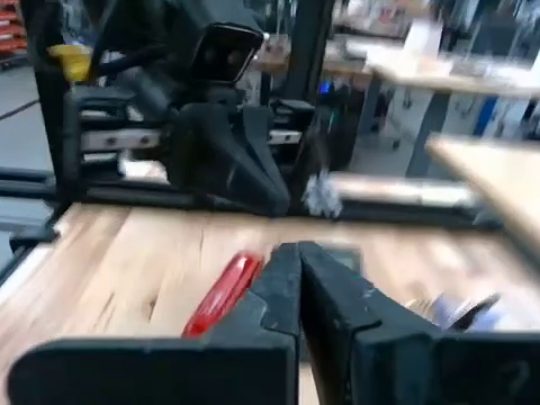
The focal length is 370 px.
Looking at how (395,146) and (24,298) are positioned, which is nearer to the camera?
(24,298)

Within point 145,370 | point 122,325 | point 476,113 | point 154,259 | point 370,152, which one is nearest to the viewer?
point 145,370

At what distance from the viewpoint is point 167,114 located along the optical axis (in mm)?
216

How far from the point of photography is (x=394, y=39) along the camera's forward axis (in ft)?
9.597

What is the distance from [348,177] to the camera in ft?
2.436

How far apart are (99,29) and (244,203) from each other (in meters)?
0.150

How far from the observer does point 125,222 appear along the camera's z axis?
1.816ft

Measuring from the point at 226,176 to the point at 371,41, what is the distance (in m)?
3.084

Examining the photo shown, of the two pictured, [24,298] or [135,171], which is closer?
[24,298]

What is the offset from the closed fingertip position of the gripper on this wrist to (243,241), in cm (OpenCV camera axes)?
(-4.7, 3.8, 43.1)

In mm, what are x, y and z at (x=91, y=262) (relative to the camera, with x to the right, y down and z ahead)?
(-231, 78, 467)

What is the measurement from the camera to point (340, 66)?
1.898 m

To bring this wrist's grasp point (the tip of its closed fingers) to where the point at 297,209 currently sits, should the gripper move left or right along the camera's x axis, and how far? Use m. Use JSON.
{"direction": "right", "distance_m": 0.038}

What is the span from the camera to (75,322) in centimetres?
38.3

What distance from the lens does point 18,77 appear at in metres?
3.694

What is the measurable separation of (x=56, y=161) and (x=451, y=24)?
3954 millimetres

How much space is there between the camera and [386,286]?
484mm

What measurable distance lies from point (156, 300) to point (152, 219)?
0.178 m

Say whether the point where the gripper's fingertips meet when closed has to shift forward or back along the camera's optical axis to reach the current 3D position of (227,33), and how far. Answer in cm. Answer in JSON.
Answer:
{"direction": "forward", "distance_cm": 10.6}

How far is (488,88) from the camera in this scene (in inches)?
65.95

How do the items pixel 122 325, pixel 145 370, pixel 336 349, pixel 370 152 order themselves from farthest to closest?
pixel 370 152
pixel 122 325
pixel 336 349
pixel 145 370

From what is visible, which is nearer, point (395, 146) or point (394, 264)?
point (394, 264)

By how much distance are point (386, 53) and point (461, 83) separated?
0.699m

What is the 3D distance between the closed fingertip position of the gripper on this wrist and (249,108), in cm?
15.1

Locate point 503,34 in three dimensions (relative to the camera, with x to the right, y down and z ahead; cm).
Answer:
(214.5, -154.6, 340.1)

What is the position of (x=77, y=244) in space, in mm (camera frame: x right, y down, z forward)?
(-266, 58, 496)

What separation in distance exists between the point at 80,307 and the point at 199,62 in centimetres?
31.8
